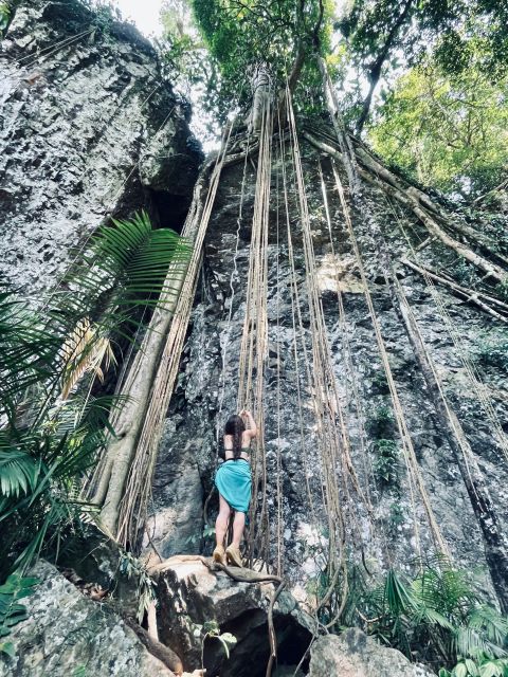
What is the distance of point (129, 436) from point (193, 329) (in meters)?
1.64

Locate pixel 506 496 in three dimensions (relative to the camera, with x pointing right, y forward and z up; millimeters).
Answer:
(1430, 2299, -896)

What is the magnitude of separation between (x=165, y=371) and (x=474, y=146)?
17.6 ft

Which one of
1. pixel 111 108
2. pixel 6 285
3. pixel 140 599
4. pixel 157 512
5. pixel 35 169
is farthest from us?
pixel 111 108

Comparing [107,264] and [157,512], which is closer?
[107,264]

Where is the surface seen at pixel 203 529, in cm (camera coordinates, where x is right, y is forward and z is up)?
(-33, 265, -125)

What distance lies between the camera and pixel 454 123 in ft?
18.6

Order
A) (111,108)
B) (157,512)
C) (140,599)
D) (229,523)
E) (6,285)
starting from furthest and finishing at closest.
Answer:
(111,108)
(157,512)
(229,523)
(140,599)
(6,285)

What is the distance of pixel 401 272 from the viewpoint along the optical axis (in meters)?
3.63

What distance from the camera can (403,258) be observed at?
3639 mm

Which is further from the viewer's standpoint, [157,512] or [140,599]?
[157,512]

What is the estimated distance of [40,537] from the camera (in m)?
1.19

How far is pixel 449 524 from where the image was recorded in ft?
7.66

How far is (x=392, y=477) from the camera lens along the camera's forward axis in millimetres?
2576

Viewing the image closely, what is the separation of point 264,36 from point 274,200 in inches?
78.2

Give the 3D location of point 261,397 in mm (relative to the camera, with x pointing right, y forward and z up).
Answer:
(43, 2193, -317)

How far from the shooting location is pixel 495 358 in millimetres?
2869

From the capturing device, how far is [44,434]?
134 centimetres

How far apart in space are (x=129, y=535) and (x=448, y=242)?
124 inches

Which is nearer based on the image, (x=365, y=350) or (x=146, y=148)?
(x=365, y=350)

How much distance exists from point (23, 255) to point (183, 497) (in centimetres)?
219

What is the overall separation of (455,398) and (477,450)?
38 cm

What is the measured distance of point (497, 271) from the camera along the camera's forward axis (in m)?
3.17
